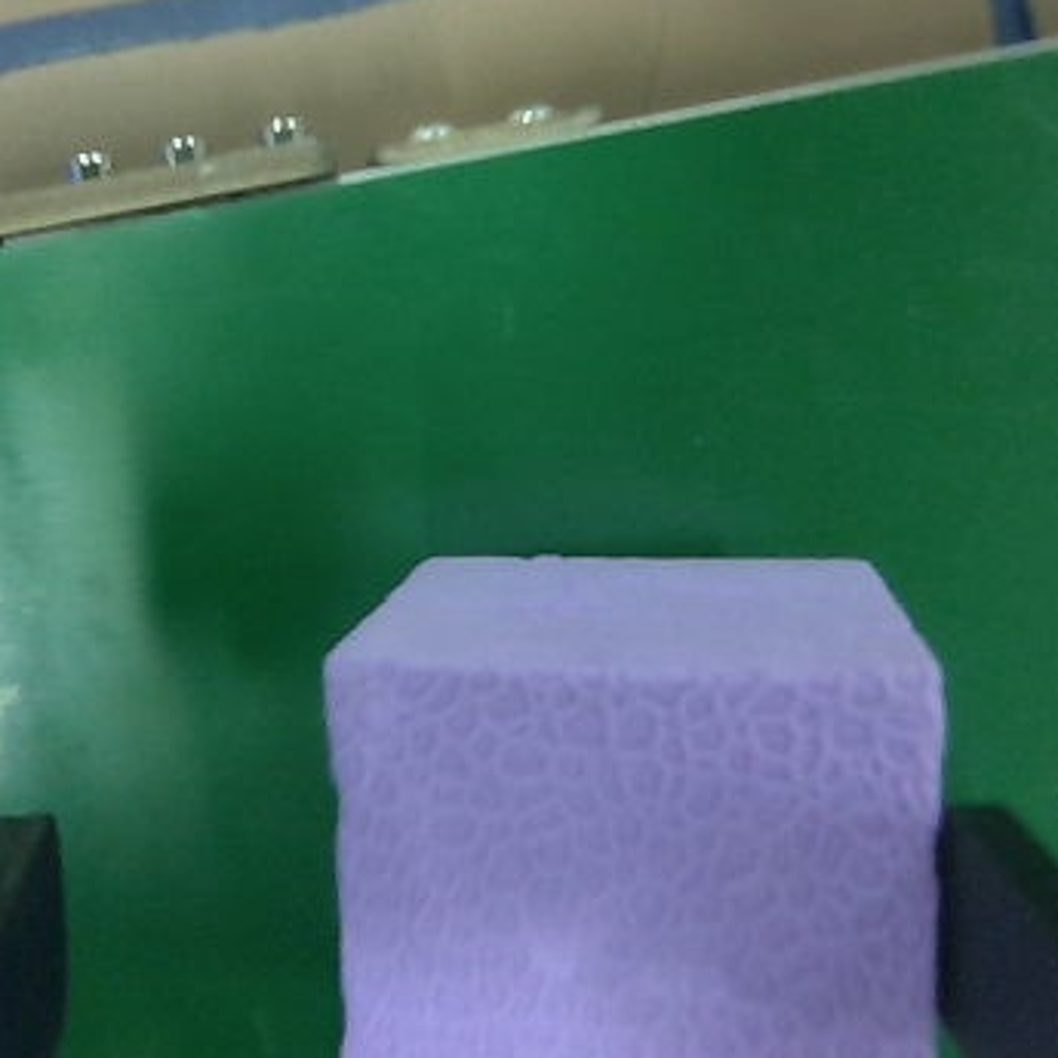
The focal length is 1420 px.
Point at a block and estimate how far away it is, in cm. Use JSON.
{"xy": [632, 810], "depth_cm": 14.6}
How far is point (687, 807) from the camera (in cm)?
14.5
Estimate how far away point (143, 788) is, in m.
0.20
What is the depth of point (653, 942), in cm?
14.6
